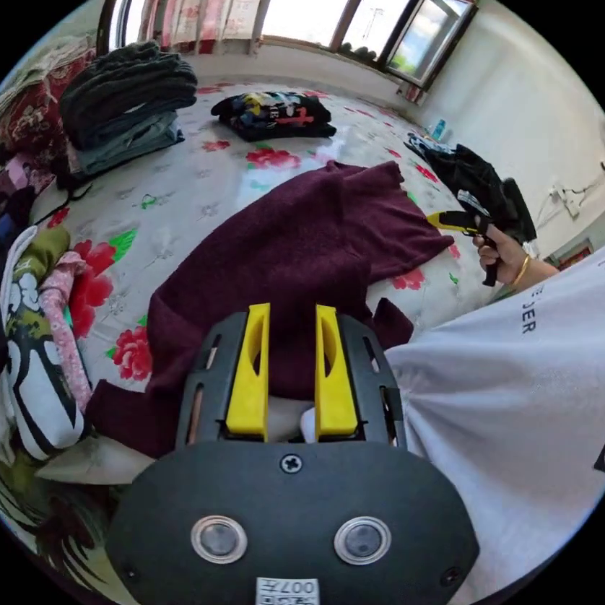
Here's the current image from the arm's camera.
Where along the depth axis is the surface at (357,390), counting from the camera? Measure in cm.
Roughly 7.3 centimetres from the viewpoint.

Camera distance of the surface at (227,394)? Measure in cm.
Roughly 6.9 centimetres from the viewpoint.

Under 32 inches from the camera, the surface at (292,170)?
yes

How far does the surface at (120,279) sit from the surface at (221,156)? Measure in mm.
Roughly 390 millimetres.

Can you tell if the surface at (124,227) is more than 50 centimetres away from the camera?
no

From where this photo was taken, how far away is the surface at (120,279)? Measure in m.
I'd say 0.243 metres.

